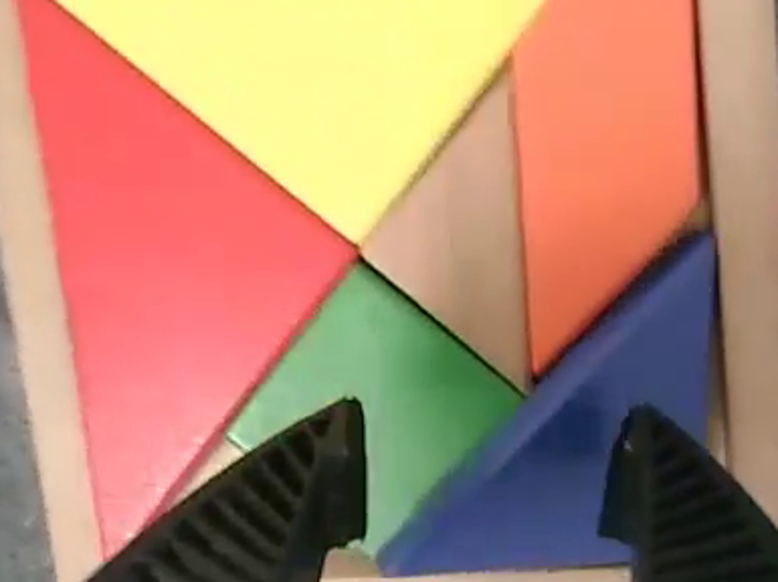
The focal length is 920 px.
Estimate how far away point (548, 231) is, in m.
0.144
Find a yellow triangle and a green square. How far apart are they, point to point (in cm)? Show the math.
Yellow triangle: at (340, 27), depth ≈ 14.4 cm
Green square: at (389, 378), depth ≈ 15.2 cm
Difference in the image plane ≈ 5.7 cm
Depth difference = 15.2 - 14.4 = 0.8 cm
Straight-line distance = sqrt(difference in the image plane^2 + depth difference^2) = sqrt(5.7^2 + 0.8^2) = 5.8 cm
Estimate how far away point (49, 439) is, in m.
0.161
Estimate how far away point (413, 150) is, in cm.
14.5
